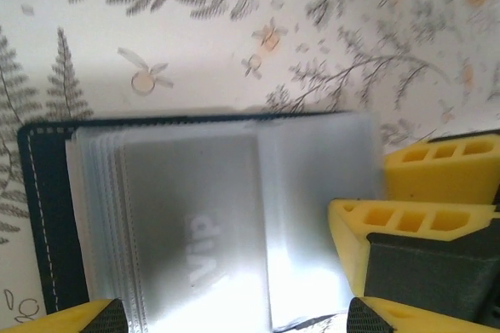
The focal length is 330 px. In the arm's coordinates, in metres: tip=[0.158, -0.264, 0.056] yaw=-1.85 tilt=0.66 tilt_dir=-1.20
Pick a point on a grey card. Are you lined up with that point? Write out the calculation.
Grey card: at (198, 244)
Where the gripper would land if it went straight down: (184, 277)
Error right in the image ~ 0.006 m
Error up in the image ~ 0.012 m
Image right, in the arm's axes = (cos(yaw), sin(yaw)) = (cos(-1.85), sin(-1.85)) = (-0.276, -0.961)
Image up, in the arm's axes = (-sin(yaw), cos(yaw)) = (0.961, -0.276)
Move = error right * image right + error up * image up = 0.006 * (-0.276, -0.961) + 0.012 * (0.961, -0.276) = (0.010, -0.009) m
Target = tip + move = (0.158, -0.264) + (0.010, -0.009) = (0.168, -0.273) m
Length of the move = sqrt(0.010**2 + (-0.009)**2) = 0.013 m
Lined up (within 0.02 m)? 0.013 < 0.02, so yes
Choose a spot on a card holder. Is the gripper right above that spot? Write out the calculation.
Card holder: at (49, 209)
Where the gripper would land if it went straight down: (184, 277)
Error right in the image ~ -0.043 m
Error up in the image ~ 0.028 m
Image right, in the arm's axes = (cos(yaw), sin(yaw)) = (cos(-1.85), sin(-1.85)) = (-0.276, -0.961)
Image up, in the arm's axes = (-sin(yaw), cos(yaw)) = (0.961, -0.276)
Move = error right * image right + error up * image up = -0.043 * (-0.276, -0.961) + 0.028 * (0.961, -0.276) = (0.039, 0.034) m
Target = tip + move = (0.158, -0.264) + (0.039, 0.034) = (0.197, -0.230) m
Length of the move = sqrt(0.039**2 + 0.034**2) = 0.052 m
Lined up (within 0.02 m)? 0.052 >= 0.02, so no
